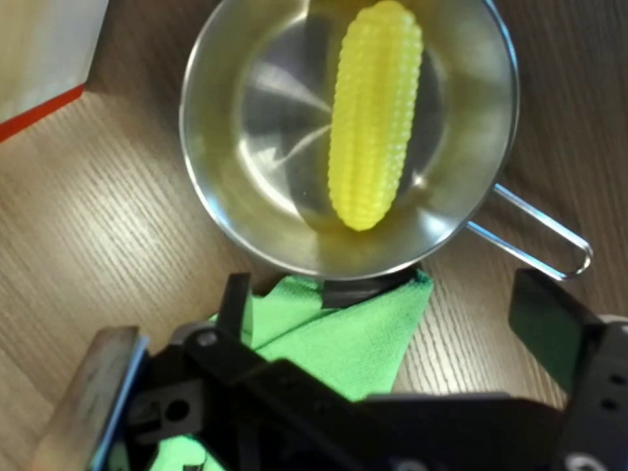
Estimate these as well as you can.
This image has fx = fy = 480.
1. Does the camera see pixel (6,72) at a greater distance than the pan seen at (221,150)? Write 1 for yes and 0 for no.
0
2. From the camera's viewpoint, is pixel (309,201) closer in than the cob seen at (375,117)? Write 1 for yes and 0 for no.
0
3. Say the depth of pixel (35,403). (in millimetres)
about 253 millimetres
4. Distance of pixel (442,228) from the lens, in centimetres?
about 21.2 centimetres
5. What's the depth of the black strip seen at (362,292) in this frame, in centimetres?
about 23.9 centimetres
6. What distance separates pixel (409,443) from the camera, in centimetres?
about 7.5 centimetres
